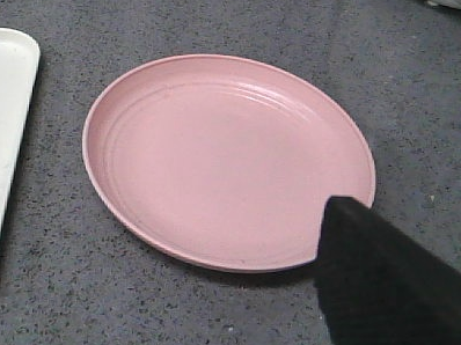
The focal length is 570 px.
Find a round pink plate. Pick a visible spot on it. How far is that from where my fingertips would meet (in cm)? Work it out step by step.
Where the fingertips would meet: pixel (153, 238), depth ≈ 12.0 cm
Round pink plate: pixel (218, 154), depth ≈ 41.1 cm
Forward = object depth - fingertip depth = 41.1 - 12.0 = 29.1 cm
Right of the fingertips ≈ 4.6 cm
Down from the fingertips ≈ 1.3 cm
Total distance = sqrt(forward^2 + right^2 + down^2) = sqrt(29.1^2 + 4.6^2 + 1.3^2) = 29.5 cm
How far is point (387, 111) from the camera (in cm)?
47.3
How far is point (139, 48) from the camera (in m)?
0.514
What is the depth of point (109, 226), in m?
0.365
